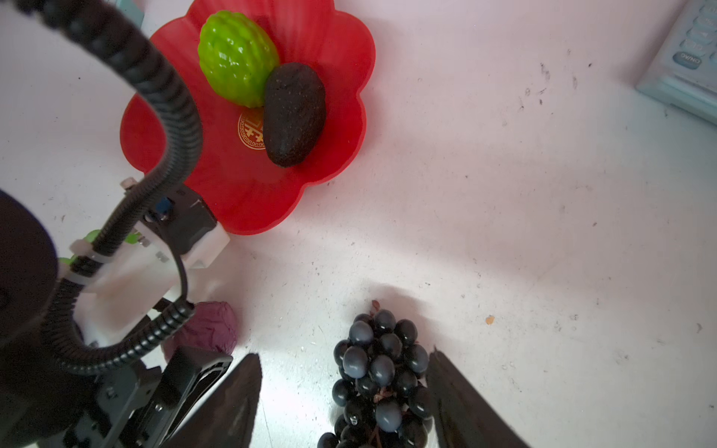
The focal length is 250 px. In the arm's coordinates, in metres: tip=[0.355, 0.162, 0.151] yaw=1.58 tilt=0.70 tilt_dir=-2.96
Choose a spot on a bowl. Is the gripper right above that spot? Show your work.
Bowl: pixel (342, 58)
Where the gripper would land: (368, 326)
Gap right in the picture: about -0.023 m
Gap up in the picture: about 0.230 m
Picture right, in the arm's axes = (cos(yaw), sin(yaw)) = (cos(1.58), sin(1.58)) = (-0.009, 1.000)
Picture up, in the arm's axes = (-sin(yaw), cos(yaw)) = (-1.000, -0.009)
Move = gap right * picture right + gap up * picture up = -0.023 * (-0.009, 1.000) + 0.230 * (-1.000, -0.009) = (-0.230, -0.025) m
Target = tip + move = (0.355, 0.162) + (-0.230, -0.025) = (0.125, 0.137) m
Length of the move = sqrt((-0.230)^2 + (-0.025)^2) = 0.231 m
Lined up (within 0.02 m)? 0.231 >= 0.02, so no
